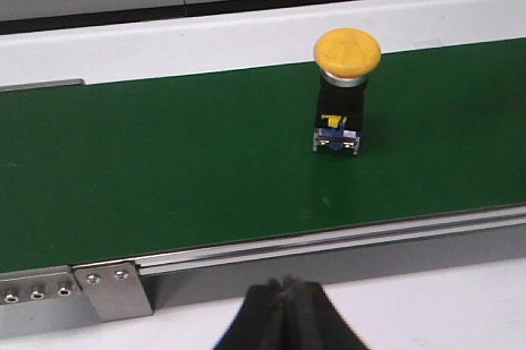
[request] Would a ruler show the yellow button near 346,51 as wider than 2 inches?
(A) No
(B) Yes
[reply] A
